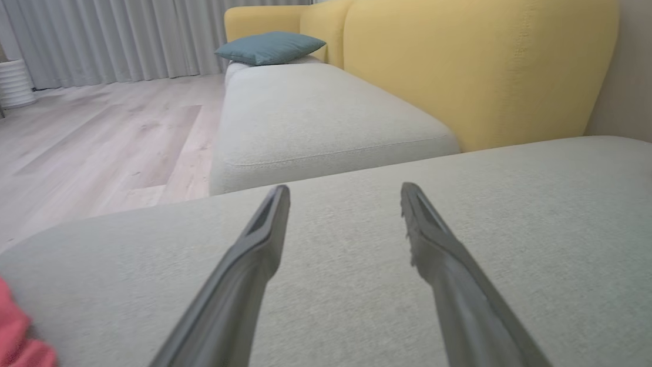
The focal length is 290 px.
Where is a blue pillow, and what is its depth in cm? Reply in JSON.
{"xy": [269, 48], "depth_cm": 152.0}
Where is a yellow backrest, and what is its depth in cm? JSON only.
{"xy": [486, 45], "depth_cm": 61.1}
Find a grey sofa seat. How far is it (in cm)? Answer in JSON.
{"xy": [577, 223], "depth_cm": 29.0}
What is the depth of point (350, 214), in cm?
31.9
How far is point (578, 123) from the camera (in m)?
0.673
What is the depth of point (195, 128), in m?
1.689
